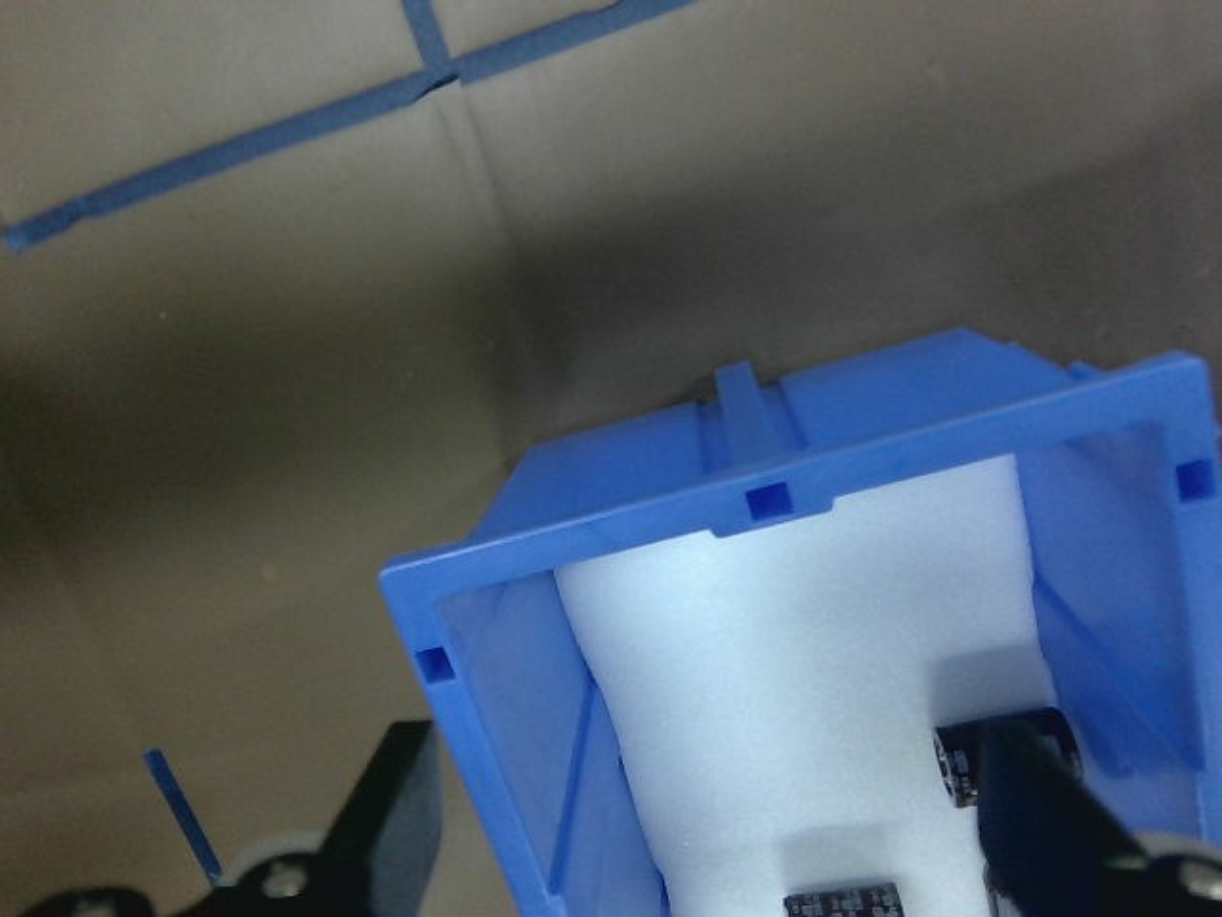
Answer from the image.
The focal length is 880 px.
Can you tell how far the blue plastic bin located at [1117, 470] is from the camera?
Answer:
23.4 centimeters
